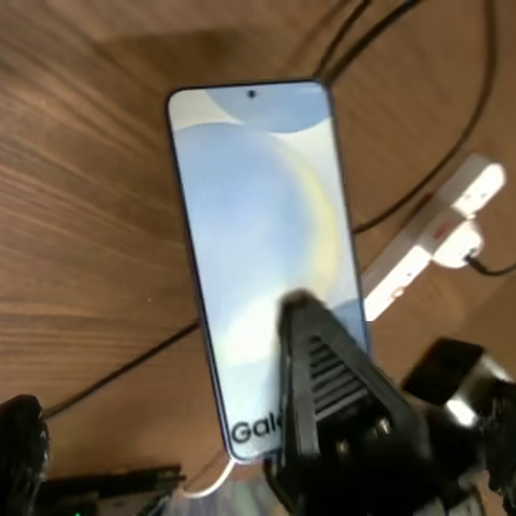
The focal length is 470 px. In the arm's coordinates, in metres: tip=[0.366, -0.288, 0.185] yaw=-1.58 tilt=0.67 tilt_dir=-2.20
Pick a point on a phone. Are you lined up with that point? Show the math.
Phone: at (251, 129)
Spot straight below the gripper: (43, 62)
Gap right in the image ≈ 0.061 m
Gap up in the image ≈ -0.012 m
Image right, in the arm's axes = (cos(yaw), sin(yaw)) = (cos(-1.58), sin(-1.58)) = (-0.009, -1.000)
Image up, in the arm's axes = (-sin(yaw), cos(yaw)) = (1.000, -0.009)
Move = gap right · image right + gap up · image up = 0.061 · (-0.009, -1.000) + (-0.012) · (1.000, -0.009) = (-0.013, -0.061) m
New position = tip + move = (0.366, -0.288) + (-0.013, -0.061) = (0.353, -0.349) m
Length of the move = √((-0.013)² + (-0.061)²) = 0.062 m
Lined up (within 0.02 m)? 0.062 ≥ 0.02, so no
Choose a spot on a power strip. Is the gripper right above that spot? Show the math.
Power strip: at (439, 237)
Spot straight below the gripper: (43, 62)
Gap right in the image ≈ 0.273 m
Gap up in the image ≈ -0.209 m
Image right, in the arm's axes = (cos(yaw), sin(yaw)) = (cos(-1.58), sin(-1.58)) = (-0.009, -1.000)
Image up, in the arm's axes = (-sin(yaw), cos(yaw)) = (1.000, -0.009)
Move = gap right · image right + gap up · image up = 0.273 · (-0.009, -1.000) + (-0.209) · (1.000, -0.009) = (-0.211, -0.271) m
New position = tip + move = (0.366, -0.288) + (-0.211, -0.271) = (0.155, -0.559) m
Length of the move = √((-0.211)² + (-0.271)²) = 0.343 m
Lined up (within 0.02 m)? 0.343 ≥ 0.02, so no
